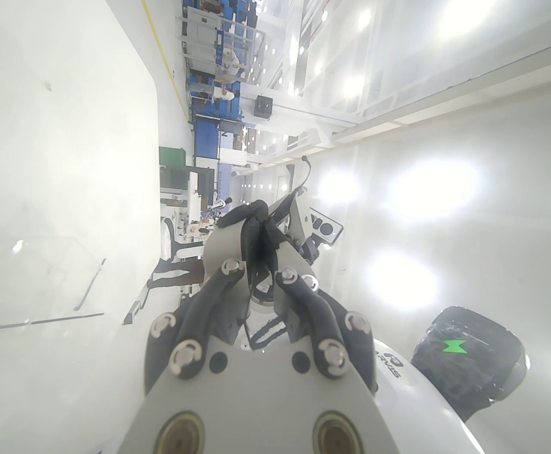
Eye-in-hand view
Q: camera to the point at <58, 347> distance pls
a) 0.8 ft
b) 0.4 ft
c) 0.3 ft
d) 0.6 ft
A: a) 0.8 ft
Q: Which object, the point at <299, 288> or the point at <140, 30>, has more distance to the camera?
a) the point at <140, 30>
b) the point at <299, 288>
A: a) the point at <140, 30>
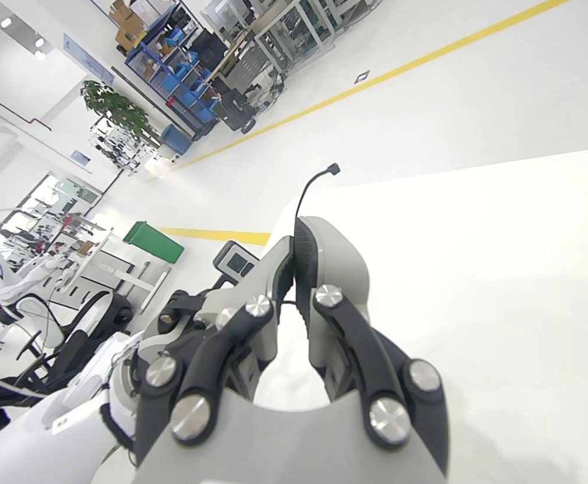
Q: camera to the point at <306, 262> distance pls
Answer in feet.
A: 0.4 ft.
Q: Which object, the point at <229, 395> or the point at <385, 17>, has more distance to the camera?
a) the point at <385, 17>
b) the point at <229, 395>
A: a) the point at <385, 17>
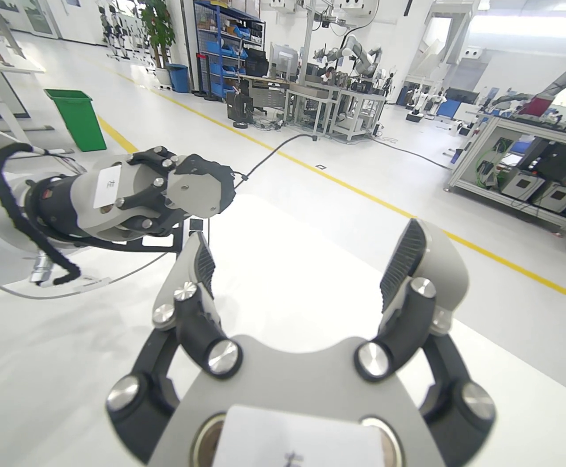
Q: camera to the point at <510, 337> distance pls
a) 3.7 ft
b) 7.7 ft
A: a) 3.7 ft
Q: Which object, the point at <413, 410> or the point at <178, 97>, has more distance to the camera?
a) the point at <178, 97>
b) the point at <413, 410>
A: a) the point at <178, 97>
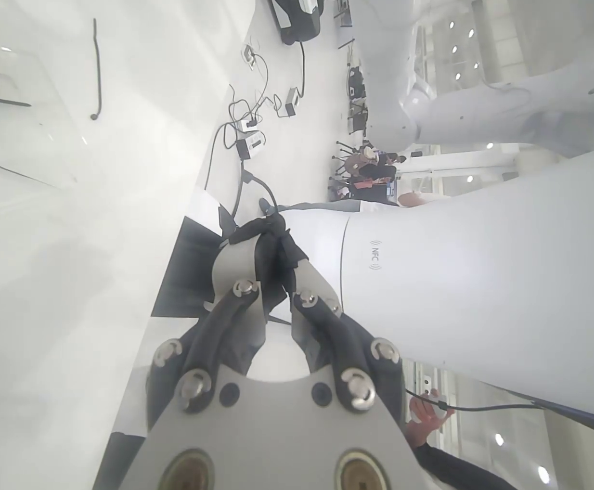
Q: camera to the point at <276, 46> distance pls
a) 4.1 ft
b) 9.6 ft
c) 6.2 ft
d) 14.7 ft
A: c) 6.2 ft
Q: Which object, the point at <77, 142> or the point at <125, 58>, has more distance to the camera?
a) the point at <125, 58>
b) the point at <77, 142>
A: a) the point at <125, 58>
